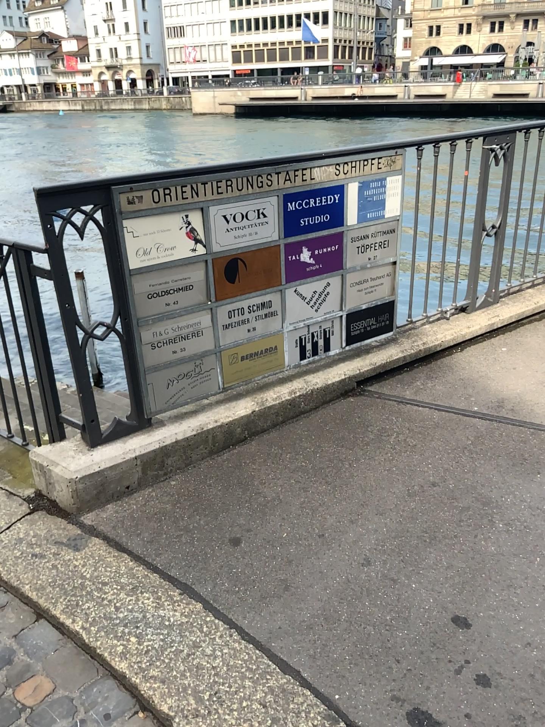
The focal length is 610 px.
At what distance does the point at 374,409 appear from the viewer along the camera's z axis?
288 centimetres

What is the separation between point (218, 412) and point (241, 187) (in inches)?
37.7

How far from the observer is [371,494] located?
2.32 metres

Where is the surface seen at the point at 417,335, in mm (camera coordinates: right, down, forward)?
(787, -110, 3271)

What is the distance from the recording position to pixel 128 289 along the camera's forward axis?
7.38 feet

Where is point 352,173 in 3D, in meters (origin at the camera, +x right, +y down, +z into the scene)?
(0.35, -0.80, 2.67)

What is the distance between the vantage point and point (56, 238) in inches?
81.7

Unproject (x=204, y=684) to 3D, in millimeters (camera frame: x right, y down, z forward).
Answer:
(-182, 895, 1651)

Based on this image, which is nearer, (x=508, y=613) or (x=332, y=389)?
(x=508, y=613)

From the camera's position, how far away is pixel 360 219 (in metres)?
2.77

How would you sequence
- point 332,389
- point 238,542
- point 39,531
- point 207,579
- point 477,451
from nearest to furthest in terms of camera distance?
1. point 207,579
2. point 238,542
3. point 39,531
4. point 477,451
5. point 332,389

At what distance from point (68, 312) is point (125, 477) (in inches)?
28.0

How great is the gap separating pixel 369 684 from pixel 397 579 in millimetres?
387

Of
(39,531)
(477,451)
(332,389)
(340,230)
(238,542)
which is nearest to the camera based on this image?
(238,542)

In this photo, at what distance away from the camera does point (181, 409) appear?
2.56 metres

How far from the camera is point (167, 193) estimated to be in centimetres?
222

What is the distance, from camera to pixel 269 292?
2.63m

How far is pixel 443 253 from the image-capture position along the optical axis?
10.6 ft

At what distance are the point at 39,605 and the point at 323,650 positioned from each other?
0.94 metres

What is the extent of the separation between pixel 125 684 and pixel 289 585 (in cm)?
56

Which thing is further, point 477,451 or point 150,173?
point 477,451

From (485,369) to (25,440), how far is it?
228 cm

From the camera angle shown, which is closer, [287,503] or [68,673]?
[68,673]
